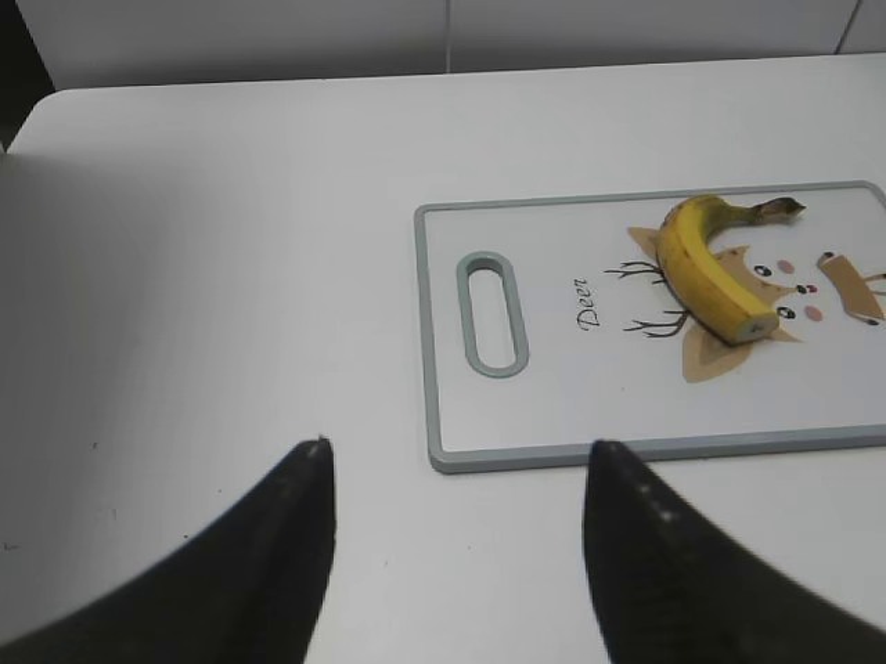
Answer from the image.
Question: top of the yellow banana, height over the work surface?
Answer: about 38 millimetres

